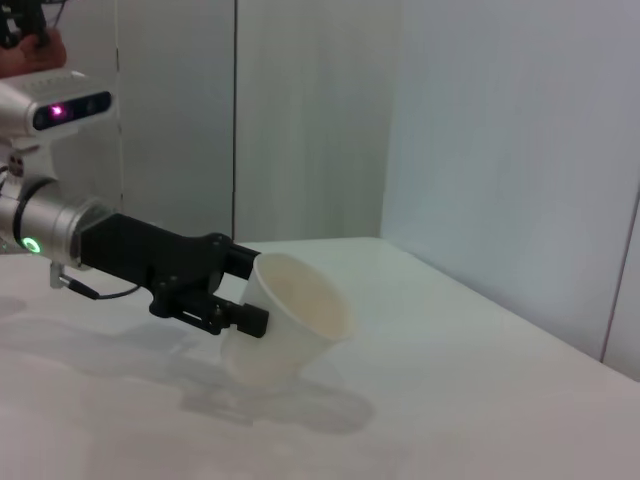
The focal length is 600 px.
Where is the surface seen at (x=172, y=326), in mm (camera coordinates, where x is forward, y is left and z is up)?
(581, 148, -81)

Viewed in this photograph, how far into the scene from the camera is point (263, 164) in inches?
70.06

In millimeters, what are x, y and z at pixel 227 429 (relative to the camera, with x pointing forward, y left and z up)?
(426, 70, -132)

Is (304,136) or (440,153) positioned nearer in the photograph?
(440,153)

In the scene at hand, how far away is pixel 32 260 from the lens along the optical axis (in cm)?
72.1

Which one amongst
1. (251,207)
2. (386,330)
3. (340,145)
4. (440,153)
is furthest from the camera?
(251,207)

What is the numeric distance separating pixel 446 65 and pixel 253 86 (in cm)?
109.7

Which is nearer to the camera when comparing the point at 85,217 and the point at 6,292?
the point at 85,217

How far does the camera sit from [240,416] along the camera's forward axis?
44.3cm

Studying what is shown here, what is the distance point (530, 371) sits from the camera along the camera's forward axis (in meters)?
0.557

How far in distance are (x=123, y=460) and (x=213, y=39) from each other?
162.0cm

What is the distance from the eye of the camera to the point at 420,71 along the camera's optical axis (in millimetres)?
836

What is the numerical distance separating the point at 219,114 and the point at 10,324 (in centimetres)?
140.8

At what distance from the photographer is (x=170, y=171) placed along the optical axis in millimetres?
1898

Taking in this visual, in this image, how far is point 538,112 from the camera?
647 millimetres

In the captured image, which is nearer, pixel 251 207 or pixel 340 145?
pixel 340 145

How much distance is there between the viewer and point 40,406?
1.427 feet

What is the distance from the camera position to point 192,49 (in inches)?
71.07

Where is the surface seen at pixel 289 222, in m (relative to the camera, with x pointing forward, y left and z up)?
(1.655, 0.102, 0.053)

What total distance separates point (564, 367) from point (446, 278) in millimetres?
245

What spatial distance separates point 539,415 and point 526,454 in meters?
0.060

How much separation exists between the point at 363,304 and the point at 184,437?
0.307 metres

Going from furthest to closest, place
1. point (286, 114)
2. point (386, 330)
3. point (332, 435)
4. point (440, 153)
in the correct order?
point (286, 114) → point (440, 153) → point (386, 330) → point (332, 435)
